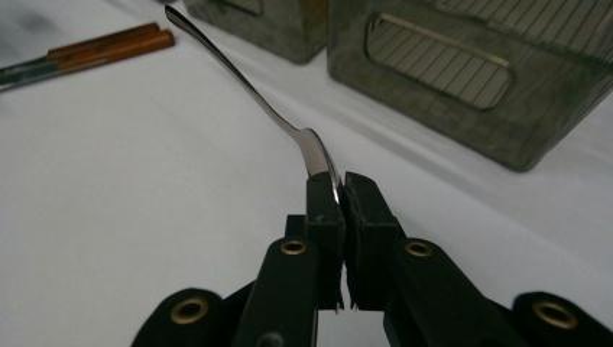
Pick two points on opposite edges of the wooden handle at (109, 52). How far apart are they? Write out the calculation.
Actual size ≈ 9.8 cm
Opposite edges: (58, 65), (172, 37)
Size in pixels = √((172 - 58)² + (65 - 37)²) = 117 px
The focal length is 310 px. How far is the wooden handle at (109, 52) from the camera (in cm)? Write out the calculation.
Depth = focal length × actual size / size in pixels = 310 × 9.8 / 117 = 26.0 cm
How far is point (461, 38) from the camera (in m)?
0.15
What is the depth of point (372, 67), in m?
0.20
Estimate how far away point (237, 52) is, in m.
0.26
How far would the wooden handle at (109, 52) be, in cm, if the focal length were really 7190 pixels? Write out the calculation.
Depth = focal length × actual size / size in pixels = 7190 × 9.8 / 117 = 602.2 cm
